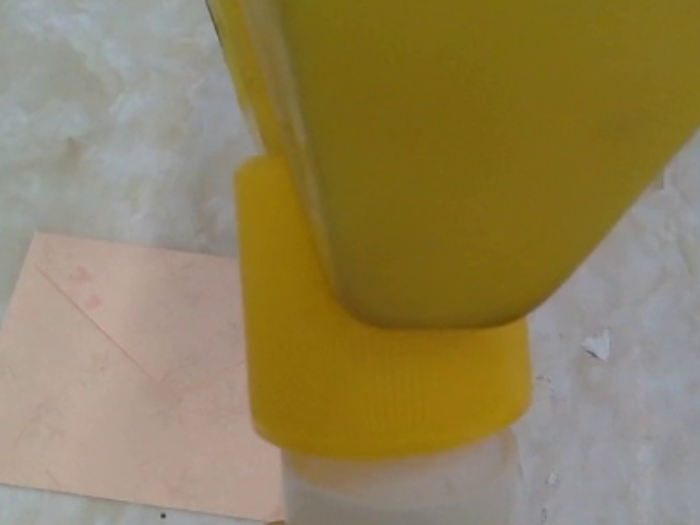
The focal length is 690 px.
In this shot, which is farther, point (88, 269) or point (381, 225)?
point (88, 269)

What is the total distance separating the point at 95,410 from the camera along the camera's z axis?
28.5 centimetres

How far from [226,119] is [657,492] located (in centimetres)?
26.6

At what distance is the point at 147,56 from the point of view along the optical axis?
378 millimetres

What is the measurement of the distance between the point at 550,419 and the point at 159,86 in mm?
255

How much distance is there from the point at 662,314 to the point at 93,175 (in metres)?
0.276

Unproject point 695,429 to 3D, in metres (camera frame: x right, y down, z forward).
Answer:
(0.146, 0.070, 0.276)

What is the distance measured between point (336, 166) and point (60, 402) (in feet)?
0.927

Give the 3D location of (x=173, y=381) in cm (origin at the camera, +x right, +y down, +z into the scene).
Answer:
(-7.3, 5.0, 29.0)

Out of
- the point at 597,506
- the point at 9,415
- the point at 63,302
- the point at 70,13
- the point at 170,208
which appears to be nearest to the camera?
the point at 597,506

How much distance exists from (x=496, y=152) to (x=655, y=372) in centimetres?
28.4

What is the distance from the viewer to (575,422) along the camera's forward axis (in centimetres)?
27.9

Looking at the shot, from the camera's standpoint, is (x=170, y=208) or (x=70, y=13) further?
(x=70, y=13)

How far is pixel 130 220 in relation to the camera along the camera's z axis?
1.082 feet

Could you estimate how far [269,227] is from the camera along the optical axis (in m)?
0.056

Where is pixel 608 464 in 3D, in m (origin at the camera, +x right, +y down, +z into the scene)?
(0.106, 0.083, 0.270)

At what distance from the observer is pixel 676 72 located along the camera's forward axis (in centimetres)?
3.5

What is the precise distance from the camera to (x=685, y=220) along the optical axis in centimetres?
32.4

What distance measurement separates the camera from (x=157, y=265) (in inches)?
12.45

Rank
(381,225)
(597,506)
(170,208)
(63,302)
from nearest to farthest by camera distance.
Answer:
1. (381,225)
2. (597,506)
3. (63,302)
4. (170,208)

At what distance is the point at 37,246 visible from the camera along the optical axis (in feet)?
1.059

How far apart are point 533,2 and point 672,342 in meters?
0.299
